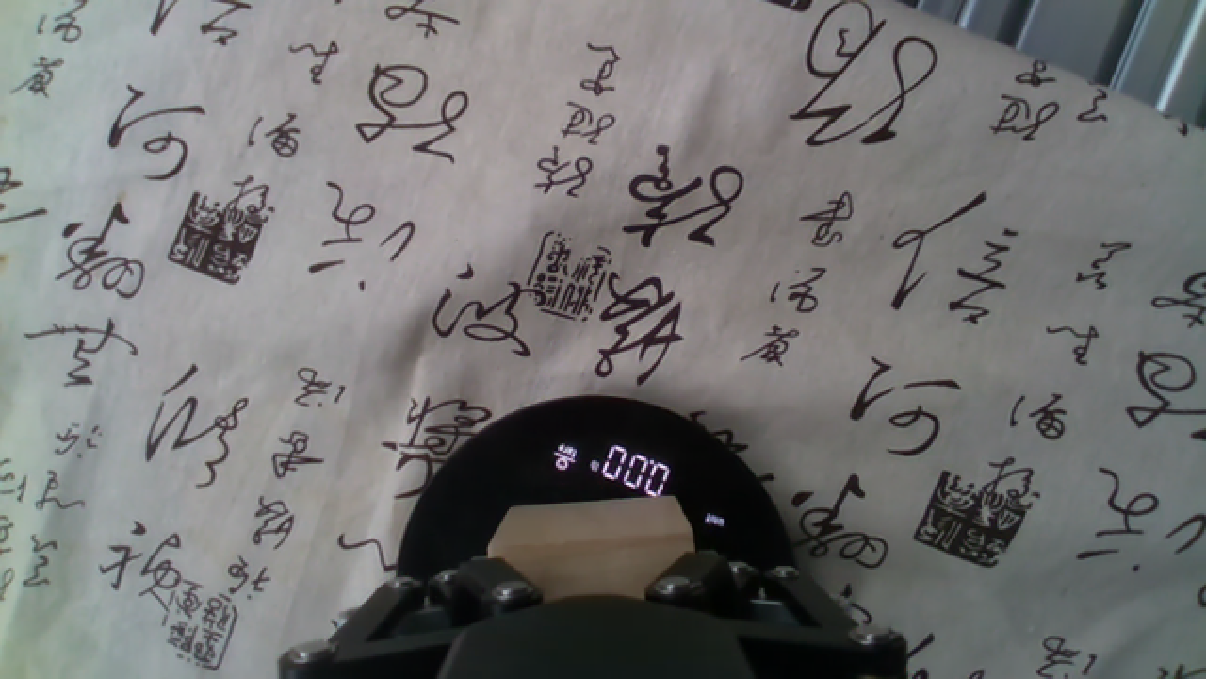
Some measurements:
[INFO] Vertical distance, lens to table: 321 mm
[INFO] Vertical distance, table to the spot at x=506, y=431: 18 mm
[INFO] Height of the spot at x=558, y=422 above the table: 18 mm
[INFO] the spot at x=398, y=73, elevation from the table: 0 mm
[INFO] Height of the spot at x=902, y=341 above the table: 0 mm
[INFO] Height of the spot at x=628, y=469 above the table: 18 mm
